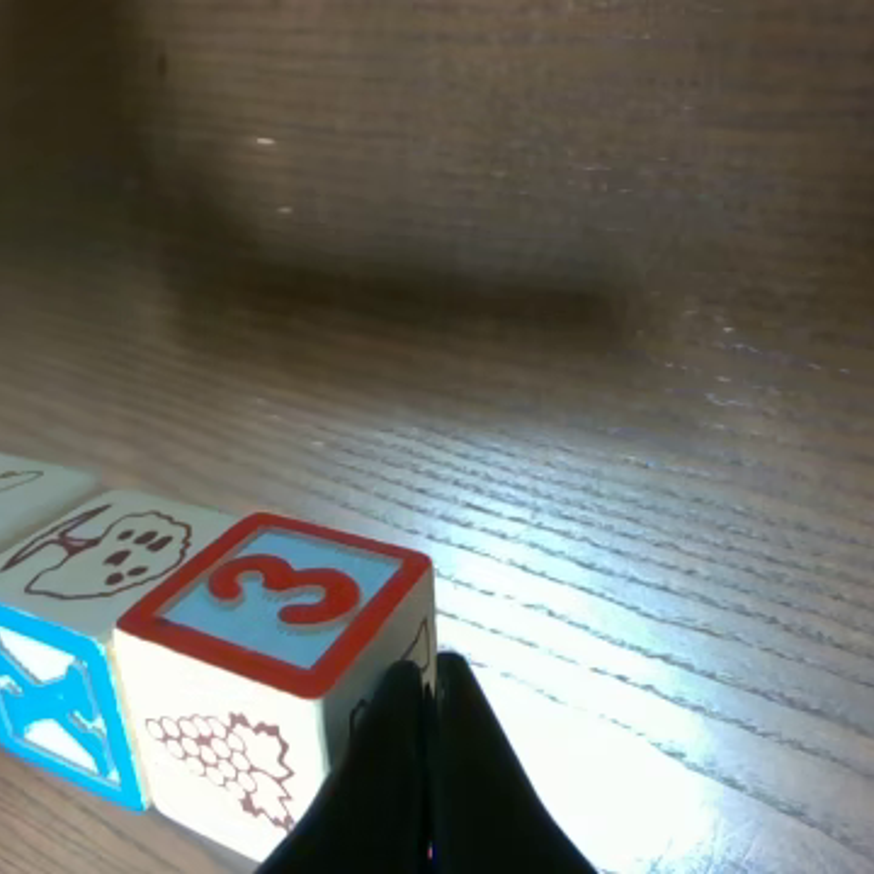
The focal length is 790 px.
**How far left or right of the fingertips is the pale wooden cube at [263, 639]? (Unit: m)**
left by 0.017

